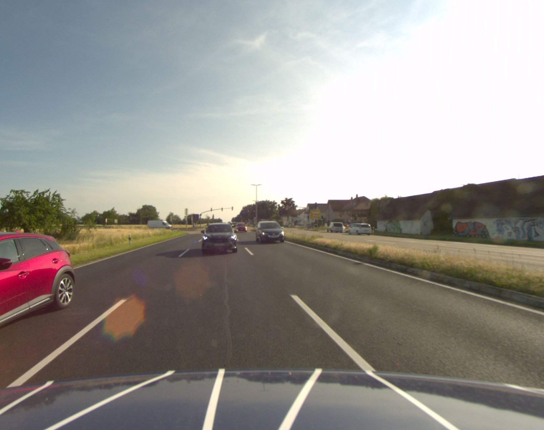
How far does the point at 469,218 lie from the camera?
3862cm

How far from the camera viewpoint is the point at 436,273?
327 inches

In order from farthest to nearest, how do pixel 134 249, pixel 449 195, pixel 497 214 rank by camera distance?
pixel 449 195, pixel 497 214, pixel 134 249

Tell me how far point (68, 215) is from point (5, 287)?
30.8 meters

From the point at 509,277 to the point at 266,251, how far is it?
10.6m

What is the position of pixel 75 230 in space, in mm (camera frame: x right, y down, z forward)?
(-22690, 1726, 29466)

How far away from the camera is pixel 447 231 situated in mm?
44674

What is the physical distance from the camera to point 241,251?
1656 cm

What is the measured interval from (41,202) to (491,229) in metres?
47.7

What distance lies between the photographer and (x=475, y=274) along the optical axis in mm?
7477

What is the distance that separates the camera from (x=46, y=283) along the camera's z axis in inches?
170

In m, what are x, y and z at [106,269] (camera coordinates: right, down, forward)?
(-6.46, 2.12, 10.08)

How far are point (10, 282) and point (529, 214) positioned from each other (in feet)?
128

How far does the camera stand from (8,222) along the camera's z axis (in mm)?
23721

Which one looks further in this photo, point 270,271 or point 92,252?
point 92,252

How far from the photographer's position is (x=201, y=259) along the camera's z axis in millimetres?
12968

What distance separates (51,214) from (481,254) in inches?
1363

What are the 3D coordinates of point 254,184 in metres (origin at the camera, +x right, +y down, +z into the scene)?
(-3.80, -5.58, 53.20)

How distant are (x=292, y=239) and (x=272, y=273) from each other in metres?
14.3

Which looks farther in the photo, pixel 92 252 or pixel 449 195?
pixel 449 195

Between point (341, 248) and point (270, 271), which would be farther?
point (341, 248)

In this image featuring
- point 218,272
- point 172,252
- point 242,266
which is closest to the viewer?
point 218,272

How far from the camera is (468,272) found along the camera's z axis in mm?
7678
